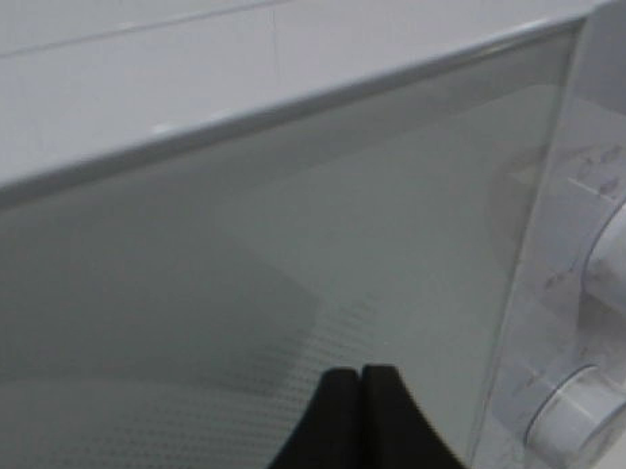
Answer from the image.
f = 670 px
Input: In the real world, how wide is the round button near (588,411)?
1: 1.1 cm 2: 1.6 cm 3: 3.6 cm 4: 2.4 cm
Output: 3: 3.6 cm
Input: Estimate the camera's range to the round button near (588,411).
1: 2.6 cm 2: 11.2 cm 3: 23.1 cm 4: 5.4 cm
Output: 3: 23.1 cm
